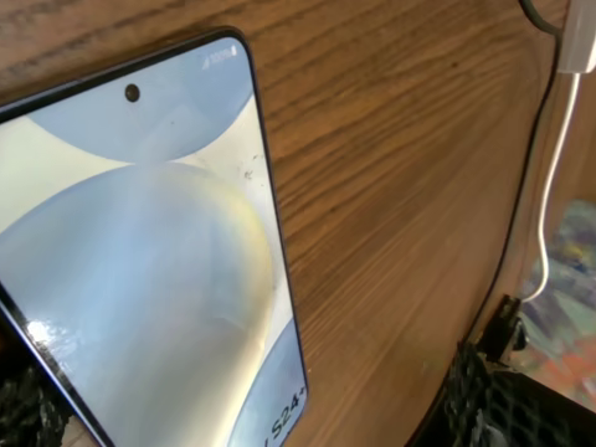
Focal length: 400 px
Question: Could you check if the surface at (0,390) is closer to the camera than 3 cm? Return a boolean.
Answer: False

Question: Compute the depth of the surface at (318,404) in camera coordinates. Answer in a sentence.
Answer: The camera's distance to the surface at (318,404) comes out to 20.9 cm.

Question: Looking at this photo, what's the depth of the surface at (590,58)? Answer in a sentence.
Answer: The surface at (590,58) is at a depth of 37.7 cm.

Question: camera to the surface at (515,246) distance pls
Answer in a sentence.
Answer: Seen from the camera, the surface at (515,246) lies at a depth of 49.2 cm.

Question: I wonder if the surface at (451,320) is further away from the camera than the surface at (243,71). Return a boolean.
Answer: True

